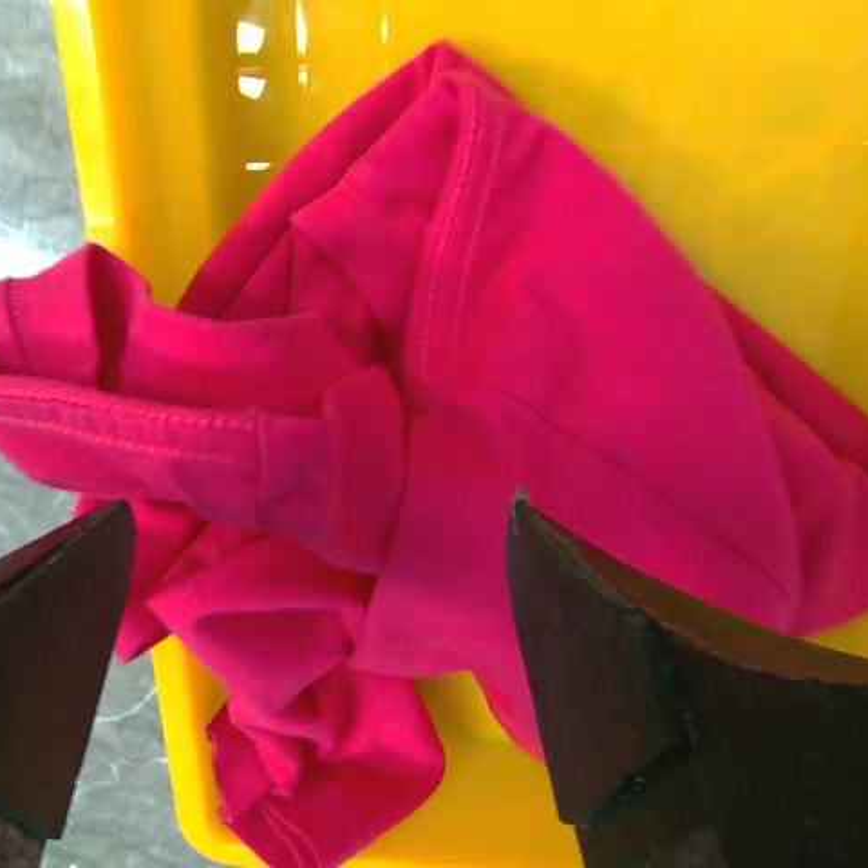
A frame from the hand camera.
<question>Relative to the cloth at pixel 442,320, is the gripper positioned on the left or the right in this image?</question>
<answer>Left.</answer>
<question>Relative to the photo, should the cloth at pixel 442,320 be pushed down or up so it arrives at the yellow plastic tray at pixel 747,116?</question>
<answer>Up.</answer>
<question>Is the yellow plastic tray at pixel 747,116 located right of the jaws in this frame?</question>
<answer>Yes.</answer>
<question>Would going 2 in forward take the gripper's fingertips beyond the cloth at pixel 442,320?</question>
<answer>No.</answer>
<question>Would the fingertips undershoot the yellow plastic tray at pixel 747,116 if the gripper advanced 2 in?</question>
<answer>Yes.</answer>
